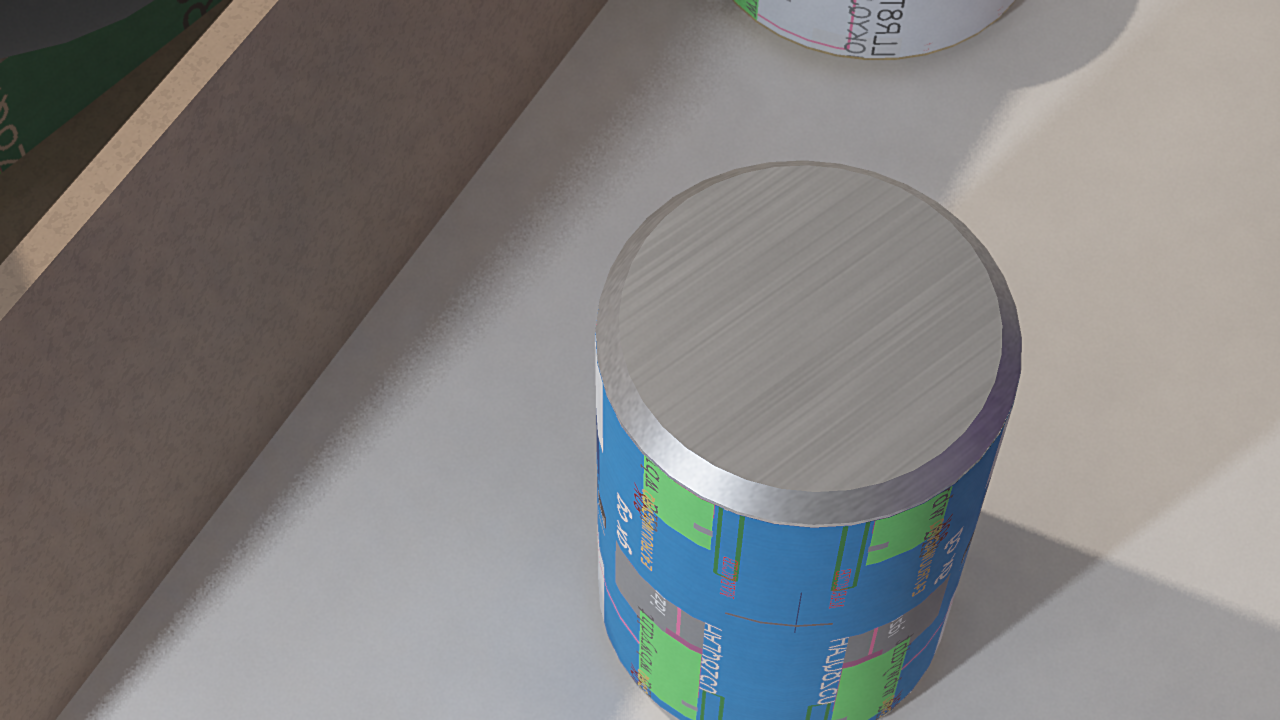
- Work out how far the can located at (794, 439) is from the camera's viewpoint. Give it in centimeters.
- Approx. 37.5 centimetres
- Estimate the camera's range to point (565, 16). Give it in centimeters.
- Approx. 54.3 centimetres
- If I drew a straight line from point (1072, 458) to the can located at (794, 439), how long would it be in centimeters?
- Approx. 14.3 centimetres
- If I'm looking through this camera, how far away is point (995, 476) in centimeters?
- Approx. 49.7 centimetres
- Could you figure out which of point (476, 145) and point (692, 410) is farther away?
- Point (476, 145)
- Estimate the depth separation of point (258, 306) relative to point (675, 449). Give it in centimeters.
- Approx. 8.7 centimetres
